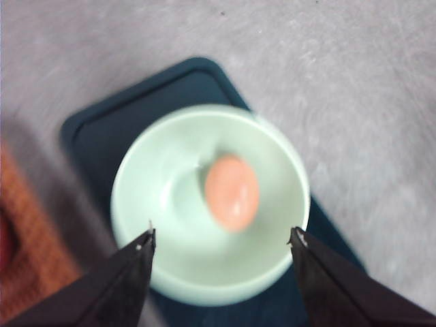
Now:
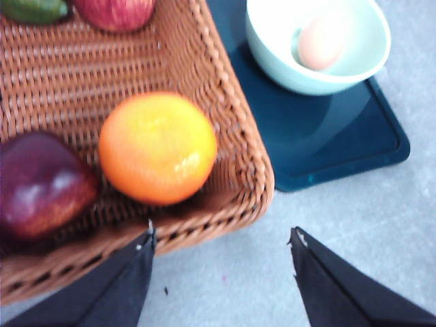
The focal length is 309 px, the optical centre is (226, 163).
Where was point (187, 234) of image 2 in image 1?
out of view
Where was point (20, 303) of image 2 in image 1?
out of view
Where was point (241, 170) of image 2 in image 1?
out of view
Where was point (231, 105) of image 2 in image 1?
out of view
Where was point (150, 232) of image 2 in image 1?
on the gripper
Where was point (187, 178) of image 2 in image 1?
out of view
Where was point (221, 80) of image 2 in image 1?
out of view
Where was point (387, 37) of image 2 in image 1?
[302, 183]
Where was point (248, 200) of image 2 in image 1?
out of view
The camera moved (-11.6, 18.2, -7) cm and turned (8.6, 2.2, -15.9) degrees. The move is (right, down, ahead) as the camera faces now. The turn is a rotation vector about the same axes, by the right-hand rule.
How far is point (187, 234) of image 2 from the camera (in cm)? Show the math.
Match in image 1: out of view, so can't triangulate
Estimated depth ~ 17.6 cm
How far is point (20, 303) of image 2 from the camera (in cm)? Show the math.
Match in image 1: out of view, so can't triangulate
Estimated depth ~ 19.7 cm
